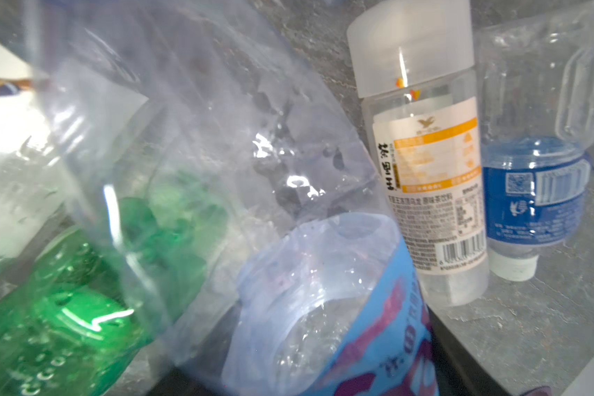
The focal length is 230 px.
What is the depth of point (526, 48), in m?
0.112
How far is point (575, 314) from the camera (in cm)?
26.6
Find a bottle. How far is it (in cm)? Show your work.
Position in the image: (547, 55)
Endpoints: (548, 13), (556, 243)
Span in pixels = √((556 - 548)² + (243 - 13)²) = 230 px
Actual span ≈ 11.6 cm
Depth = focal length × actual span / span in pixels = 230 × 11.6 / 230 = 11.6 cm
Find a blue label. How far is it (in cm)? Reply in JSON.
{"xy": [535, 197], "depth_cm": 13.0}
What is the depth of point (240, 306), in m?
0.065
